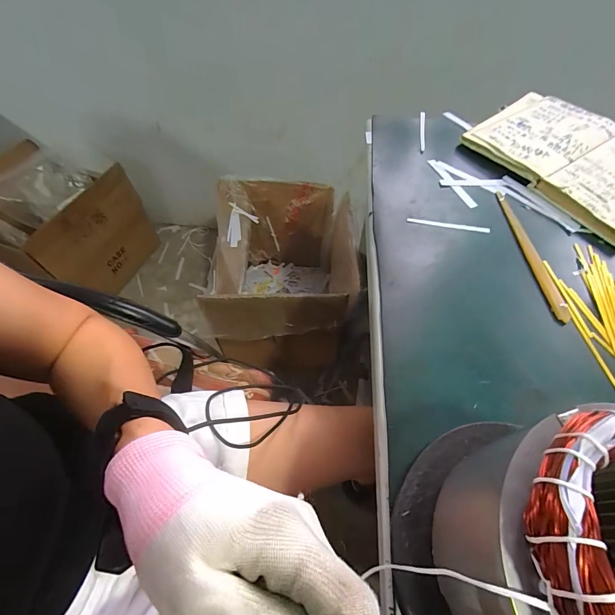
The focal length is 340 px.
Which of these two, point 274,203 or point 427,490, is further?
point 274,203

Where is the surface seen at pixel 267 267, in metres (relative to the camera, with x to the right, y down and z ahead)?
(-0.130, -0.128, 1.135)

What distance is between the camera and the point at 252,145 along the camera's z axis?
1.16 m

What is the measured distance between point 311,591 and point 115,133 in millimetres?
1345

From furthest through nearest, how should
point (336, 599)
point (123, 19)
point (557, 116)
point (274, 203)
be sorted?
point (274, 203) → point (123, 19) → point (557, 116) → point (336, 599)

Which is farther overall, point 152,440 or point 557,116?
point 557,116

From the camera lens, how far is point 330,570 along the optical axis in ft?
0.40

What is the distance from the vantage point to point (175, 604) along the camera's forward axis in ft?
0.42

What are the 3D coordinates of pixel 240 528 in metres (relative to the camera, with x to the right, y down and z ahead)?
(-0.027, 0.090, 0.138)

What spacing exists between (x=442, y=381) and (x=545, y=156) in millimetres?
405

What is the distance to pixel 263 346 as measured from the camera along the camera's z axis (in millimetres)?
972

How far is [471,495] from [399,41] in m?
0.74

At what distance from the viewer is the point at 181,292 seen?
125.5 centimetres

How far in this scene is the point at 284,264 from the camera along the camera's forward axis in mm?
1150

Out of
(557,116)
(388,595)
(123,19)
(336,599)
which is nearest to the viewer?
(336,599)

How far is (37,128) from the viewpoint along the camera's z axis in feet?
3.91

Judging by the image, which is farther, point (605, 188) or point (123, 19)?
point (123, 19)

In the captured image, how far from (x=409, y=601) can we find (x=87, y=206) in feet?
3.78

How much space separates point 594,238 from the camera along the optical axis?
45.4 centimetres

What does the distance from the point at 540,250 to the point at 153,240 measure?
3.776 ft

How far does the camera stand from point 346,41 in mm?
606

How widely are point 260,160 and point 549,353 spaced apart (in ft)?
3.62

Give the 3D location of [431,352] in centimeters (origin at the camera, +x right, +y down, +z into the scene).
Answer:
(13.2, 4.8, 35.9)
